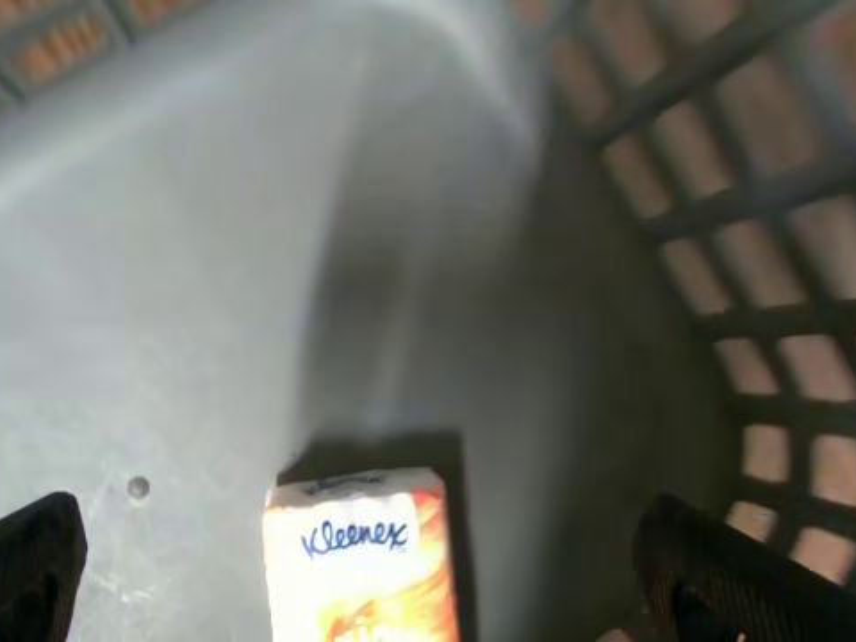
Before grasping the small Kleenex tissue pack @ [362, 546], what lateral and vertical alignment move is needed? I need it in cm. Round it. Say it as you would aloud.

right zero centimetres, then down five centimetres

How far is the small Kleenex tissue pack @ [362, 546] in front of your fingers, counting only the direction they point? I need it in cm. Round it. Say it as you would aloud.

four centimetres

